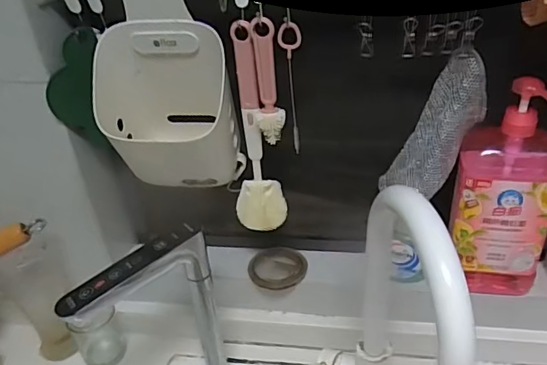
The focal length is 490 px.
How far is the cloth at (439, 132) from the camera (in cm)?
58.8
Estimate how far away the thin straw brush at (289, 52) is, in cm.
55.4
